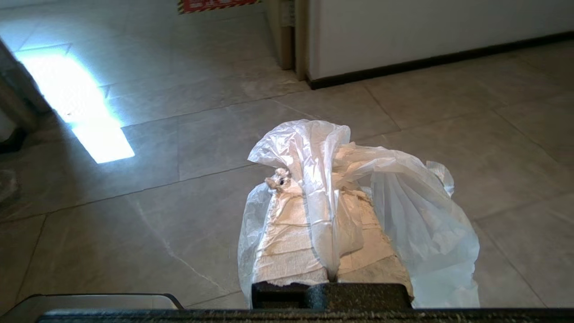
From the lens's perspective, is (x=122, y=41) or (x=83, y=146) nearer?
(x=83, y=146)

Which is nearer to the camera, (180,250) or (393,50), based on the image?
(180,250)

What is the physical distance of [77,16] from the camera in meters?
2.145

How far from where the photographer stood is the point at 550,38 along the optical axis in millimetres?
1553

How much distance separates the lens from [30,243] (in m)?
0.855

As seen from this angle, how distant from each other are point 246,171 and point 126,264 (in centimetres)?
44.9

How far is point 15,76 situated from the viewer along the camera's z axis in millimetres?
1154

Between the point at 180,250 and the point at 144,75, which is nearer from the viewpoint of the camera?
the point at 180,250

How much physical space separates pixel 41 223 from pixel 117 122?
0.495 metres

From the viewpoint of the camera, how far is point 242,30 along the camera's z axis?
1844 millimetres

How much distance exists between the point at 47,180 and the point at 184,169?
49.3cm

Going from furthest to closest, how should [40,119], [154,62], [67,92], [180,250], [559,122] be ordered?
[154,62] → [67,92] → [40,119] → [559,122] → [180,250]

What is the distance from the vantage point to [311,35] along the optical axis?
118.6cm

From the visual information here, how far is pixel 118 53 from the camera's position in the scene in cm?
170.2

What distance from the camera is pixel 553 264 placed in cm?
75.4

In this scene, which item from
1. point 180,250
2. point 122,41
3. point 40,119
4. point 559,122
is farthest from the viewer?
point 122,41

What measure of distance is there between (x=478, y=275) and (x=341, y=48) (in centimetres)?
96.2

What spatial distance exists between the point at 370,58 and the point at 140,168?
1070mm

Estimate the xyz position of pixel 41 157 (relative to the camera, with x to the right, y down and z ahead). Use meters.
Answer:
(-0.946, -0.020, 1.110)

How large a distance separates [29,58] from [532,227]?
99.66 inches

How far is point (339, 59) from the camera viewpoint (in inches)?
50.23

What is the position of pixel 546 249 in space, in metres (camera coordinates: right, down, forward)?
(0.706, 0.236, 0.780)

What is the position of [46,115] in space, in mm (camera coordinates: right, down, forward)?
(-1079, -211, 1295)
